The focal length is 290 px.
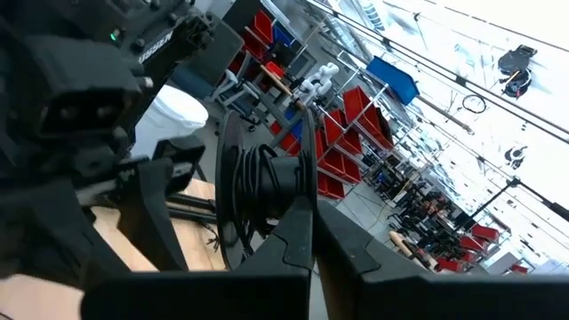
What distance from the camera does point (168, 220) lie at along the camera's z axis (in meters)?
0.18

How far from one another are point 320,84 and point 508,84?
2.35m

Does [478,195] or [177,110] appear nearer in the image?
[177,110]

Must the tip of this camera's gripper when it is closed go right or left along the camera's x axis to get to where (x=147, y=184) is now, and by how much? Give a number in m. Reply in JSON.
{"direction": "left", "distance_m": 0.100}

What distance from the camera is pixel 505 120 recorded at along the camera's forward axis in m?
3.67

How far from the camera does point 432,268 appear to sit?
2214 millimetres

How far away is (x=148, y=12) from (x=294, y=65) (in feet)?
14.47

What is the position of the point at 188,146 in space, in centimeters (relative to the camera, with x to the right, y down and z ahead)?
(-7.6, -1.2, 22.4)

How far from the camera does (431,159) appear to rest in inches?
173.28

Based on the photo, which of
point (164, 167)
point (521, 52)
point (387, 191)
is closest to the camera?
point (164, 167)

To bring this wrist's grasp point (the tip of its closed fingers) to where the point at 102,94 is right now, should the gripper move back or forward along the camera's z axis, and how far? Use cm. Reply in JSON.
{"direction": "forward", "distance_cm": 4.6}

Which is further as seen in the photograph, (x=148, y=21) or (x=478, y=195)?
(x=478, y=195)

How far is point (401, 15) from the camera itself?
14.420 feet

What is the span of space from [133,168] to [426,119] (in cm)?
473.9

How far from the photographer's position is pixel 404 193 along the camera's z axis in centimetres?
468.5

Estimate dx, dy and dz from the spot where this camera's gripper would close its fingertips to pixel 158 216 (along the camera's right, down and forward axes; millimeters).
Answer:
(-90, 16, 71)

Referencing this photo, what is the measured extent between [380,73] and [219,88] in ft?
5.81

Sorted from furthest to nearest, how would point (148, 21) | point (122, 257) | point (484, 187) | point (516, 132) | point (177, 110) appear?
point (484, 187) > point (516, 132) > point (177, 110) > point (122, 257) > point (148, 21)

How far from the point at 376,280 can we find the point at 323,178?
3.64 metres

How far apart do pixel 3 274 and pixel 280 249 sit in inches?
6.59

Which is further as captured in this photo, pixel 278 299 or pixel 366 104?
pixel 366 104

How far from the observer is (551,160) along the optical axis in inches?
134.06

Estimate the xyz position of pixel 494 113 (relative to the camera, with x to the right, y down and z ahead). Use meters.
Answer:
(2.736, -0.634, 3.729)

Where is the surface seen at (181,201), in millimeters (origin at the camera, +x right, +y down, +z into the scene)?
(-267, 102, 735)

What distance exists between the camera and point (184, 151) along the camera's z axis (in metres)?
0.23

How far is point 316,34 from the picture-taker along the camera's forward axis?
5.07 metres

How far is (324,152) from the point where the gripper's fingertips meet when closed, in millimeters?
3173
